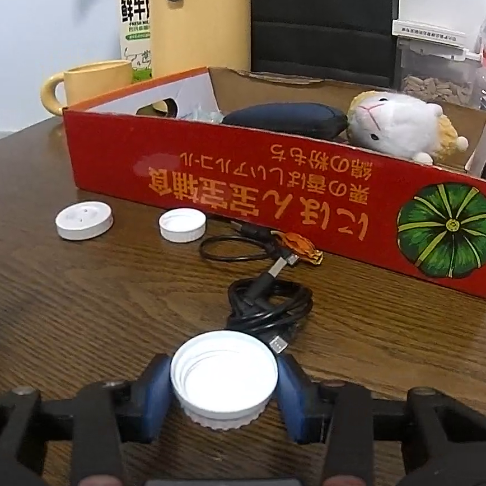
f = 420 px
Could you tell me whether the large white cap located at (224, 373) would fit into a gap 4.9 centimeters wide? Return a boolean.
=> True
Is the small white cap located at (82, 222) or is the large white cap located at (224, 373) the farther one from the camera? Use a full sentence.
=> Between the small white cap located at (82, 222) and the large white cap located at (224, 373), the more distant from the lens is the small white cap.
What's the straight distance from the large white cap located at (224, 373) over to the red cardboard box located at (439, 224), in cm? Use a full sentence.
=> The distance separating the large white cap located at (224, 373) and the red cardboard box located at (439, 224) is roughly 15.2 centimeters.
